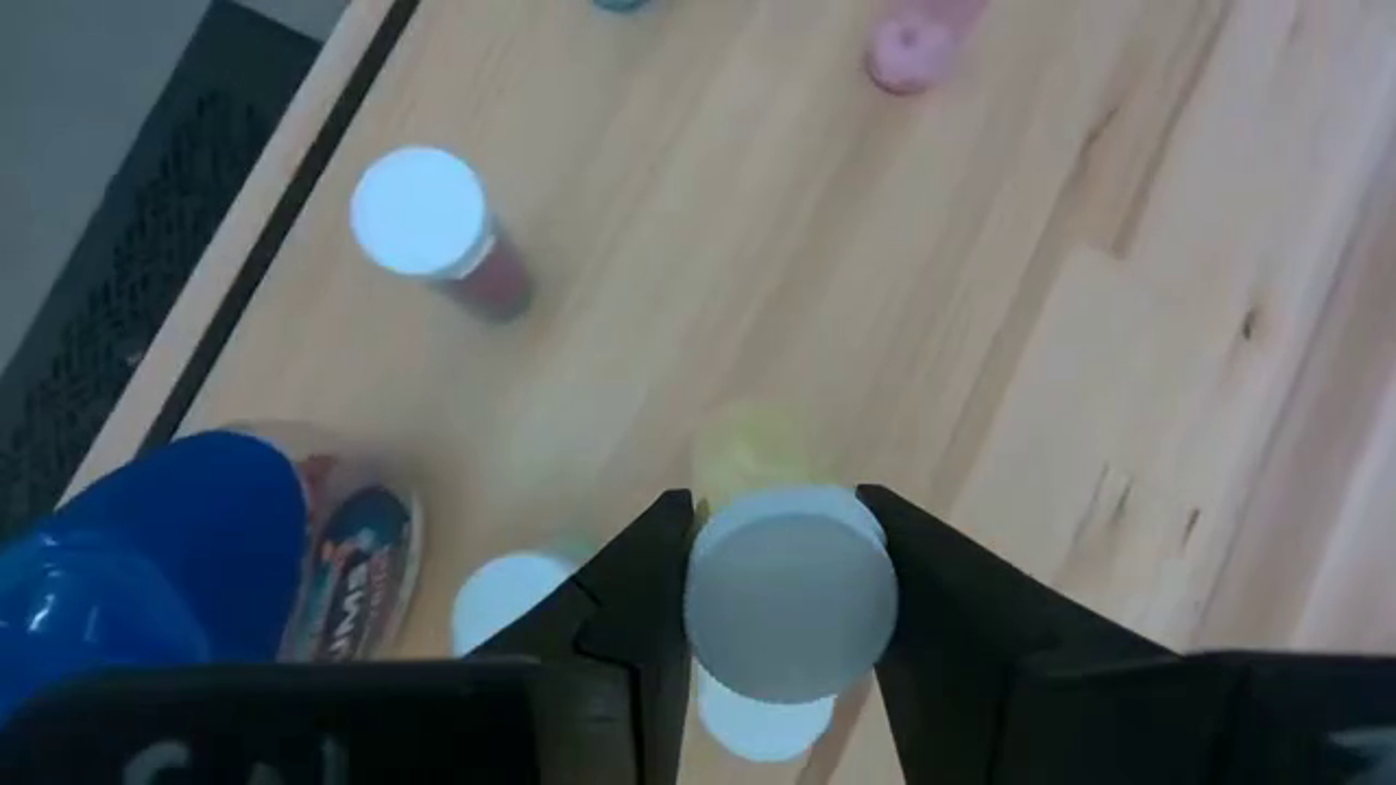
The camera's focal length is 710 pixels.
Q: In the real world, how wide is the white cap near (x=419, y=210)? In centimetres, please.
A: Just about 2.6 centimetres.
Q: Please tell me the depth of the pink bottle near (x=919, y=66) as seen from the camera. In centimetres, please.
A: It's about 20.4 centimetres away.
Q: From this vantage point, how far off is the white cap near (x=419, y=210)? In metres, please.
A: Roughly 0.137 metres.
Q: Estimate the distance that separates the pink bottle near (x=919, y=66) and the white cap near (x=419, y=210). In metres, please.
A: ~0.148 metres
